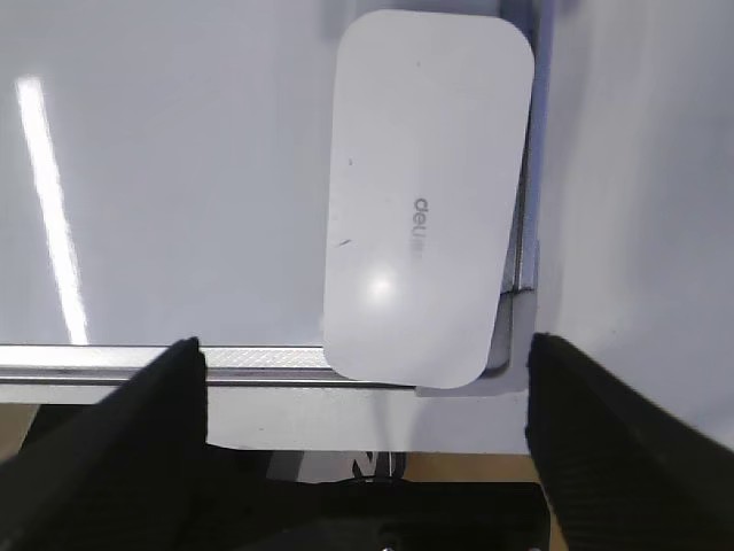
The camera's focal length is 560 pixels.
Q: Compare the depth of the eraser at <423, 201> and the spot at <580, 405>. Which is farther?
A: eraser at <423, 201>
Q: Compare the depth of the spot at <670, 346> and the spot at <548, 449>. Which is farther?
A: spot at <670, 346>
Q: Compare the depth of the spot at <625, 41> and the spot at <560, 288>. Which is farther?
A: spot at <560, 288>
